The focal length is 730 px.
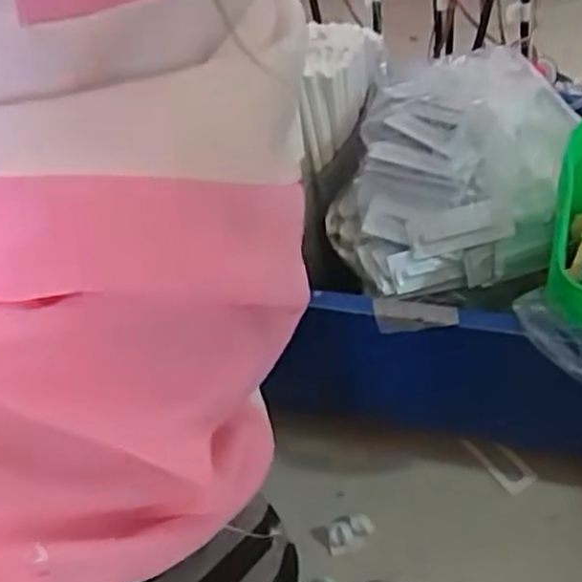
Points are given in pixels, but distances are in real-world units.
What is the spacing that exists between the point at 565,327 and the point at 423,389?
388 millimetres

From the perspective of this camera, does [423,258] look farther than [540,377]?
No

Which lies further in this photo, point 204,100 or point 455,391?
point 455,391

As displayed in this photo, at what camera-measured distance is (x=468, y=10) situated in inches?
35.66

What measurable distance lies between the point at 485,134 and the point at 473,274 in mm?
135

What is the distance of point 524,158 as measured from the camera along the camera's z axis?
0.662 meters

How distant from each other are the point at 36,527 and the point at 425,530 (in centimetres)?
80.0

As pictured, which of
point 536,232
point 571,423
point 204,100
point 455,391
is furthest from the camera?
point 455,391

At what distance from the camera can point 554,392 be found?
0.799m

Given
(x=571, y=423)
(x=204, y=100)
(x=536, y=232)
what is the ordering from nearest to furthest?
(x=204, y=100) < (x=536, y=232) < (x=571, y=423)

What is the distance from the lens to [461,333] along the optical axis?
36.55 inches

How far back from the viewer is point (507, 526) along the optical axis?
0.842 m

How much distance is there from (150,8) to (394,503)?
843 millimetres

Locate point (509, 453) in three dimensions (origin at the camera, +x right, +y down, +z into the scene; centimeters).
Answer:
(26.0, 19.2, 82.1)

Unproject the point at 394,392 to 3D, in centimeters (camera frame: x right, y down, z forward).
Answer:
(14.2, 13.9, 97.7)

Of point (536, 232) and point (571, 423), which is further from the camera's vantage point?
point (571, 423)

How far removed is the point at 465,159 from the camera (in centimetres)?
70.7

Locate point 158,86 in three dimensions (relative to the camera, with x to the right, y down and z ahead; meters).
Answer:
(-0.031, -0.049, 0.196)

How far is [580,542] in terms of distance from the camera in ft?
2.508

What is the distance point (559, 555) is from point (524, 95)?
1.654 feet

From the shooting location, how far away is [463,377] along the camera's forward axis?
0.922 m

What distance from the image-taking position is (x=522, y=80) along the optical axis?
2.202ft

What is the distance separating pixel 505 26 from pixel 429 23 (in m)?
0.100
